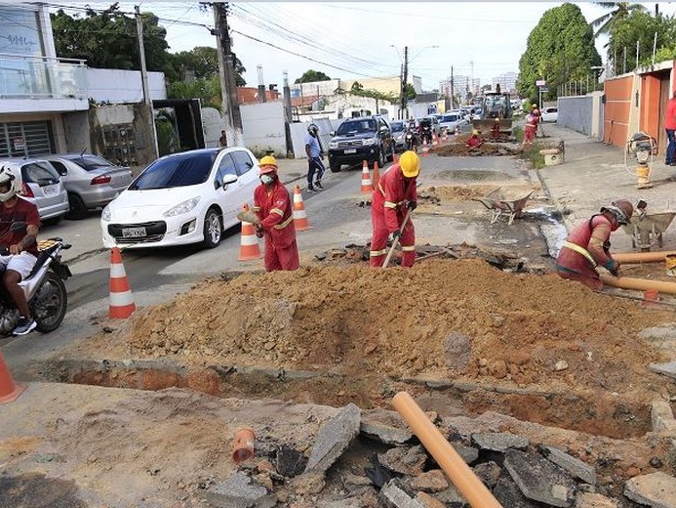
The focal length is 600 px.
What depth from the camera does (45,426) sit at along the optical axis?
438cm

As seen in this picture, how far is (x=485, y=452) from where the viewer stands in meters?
3.45

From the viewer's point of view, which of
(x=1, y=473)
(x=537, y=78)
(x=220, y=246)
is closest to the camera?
(x=1, y=473)

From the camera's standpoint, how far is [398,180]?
721 centimetres

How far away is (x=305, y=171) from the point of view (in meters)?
24.7

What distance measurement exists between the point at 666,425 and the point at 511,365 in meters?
1.13

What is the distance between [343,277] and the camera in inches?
256

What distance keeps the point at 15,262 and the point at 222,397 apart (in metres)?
2.53

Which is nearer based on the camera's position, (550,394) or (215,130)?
(550,394)

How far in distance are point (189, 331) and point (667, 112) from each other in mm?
13877

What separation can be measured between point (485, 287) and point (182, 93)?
32.7 m

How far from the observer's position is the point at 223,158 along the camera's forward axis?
36.9 ft

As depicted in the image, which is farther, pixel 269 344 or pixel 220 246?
pixel 220 246

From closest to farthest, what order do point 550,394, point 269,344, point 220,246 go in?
1. point 550,394
2. point 269,344
3. point 220,246

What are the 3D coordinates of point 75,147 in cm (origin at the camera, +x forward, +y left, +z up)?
(2126, 952, 388)

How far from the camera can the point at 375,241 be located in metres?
7.60

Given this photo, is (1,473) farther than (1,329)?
No

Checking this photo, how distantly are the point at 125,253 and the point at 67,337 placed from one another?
4442 mm

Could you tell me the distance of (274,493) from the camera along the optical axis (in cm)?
322

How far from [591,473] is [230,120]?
815 inches

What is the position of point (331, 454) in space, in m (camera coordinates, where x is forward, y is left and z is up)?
(3.42, 0.04, -1.15)

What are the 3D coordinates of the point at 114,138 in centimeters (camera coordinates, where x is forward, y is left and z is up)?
(2183, 830, 430)

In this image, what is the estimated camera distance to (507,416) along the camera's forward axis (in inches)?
159
